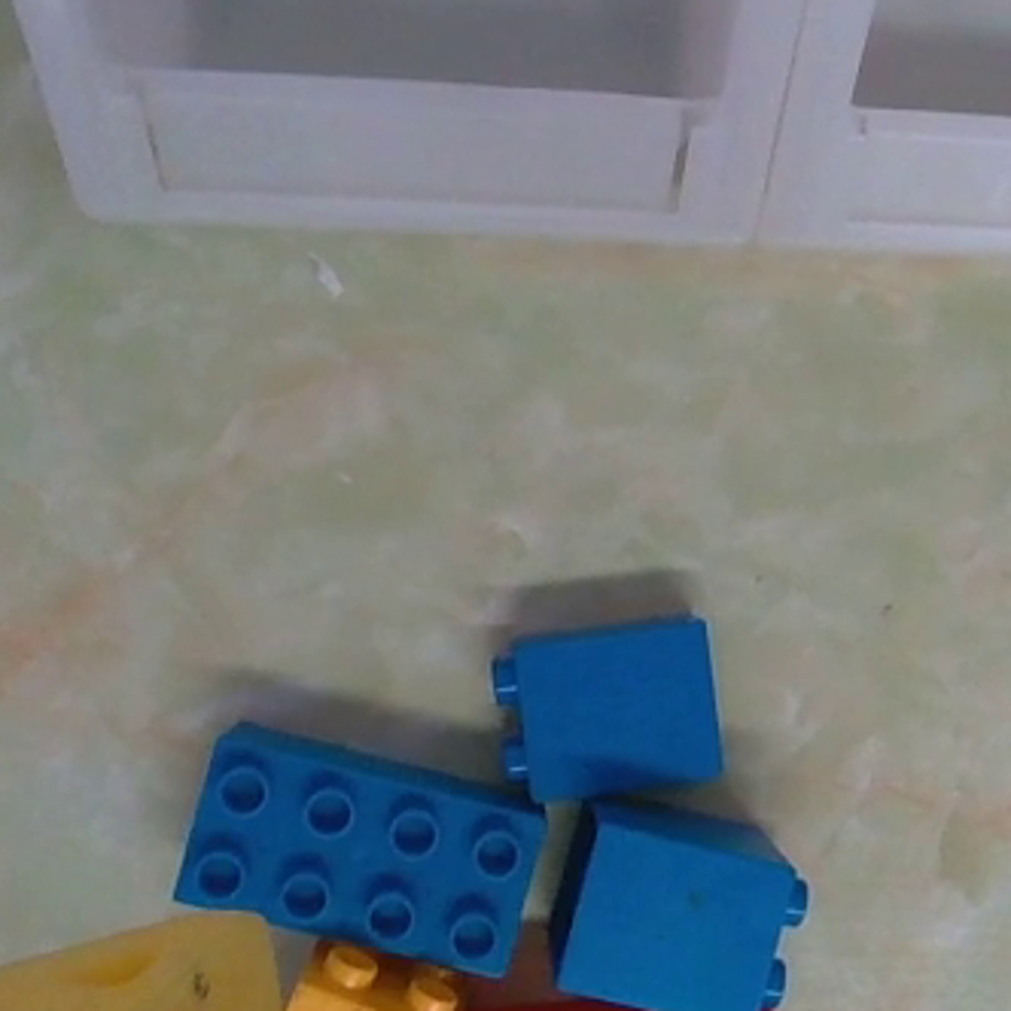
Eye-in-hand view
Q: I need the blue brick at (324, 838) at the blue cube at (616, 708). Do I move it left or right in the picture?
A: right
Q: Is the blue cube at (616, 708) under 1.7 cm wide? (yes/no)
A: No.
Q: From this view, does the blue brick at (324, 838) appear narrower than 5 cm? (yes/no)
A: Yes.
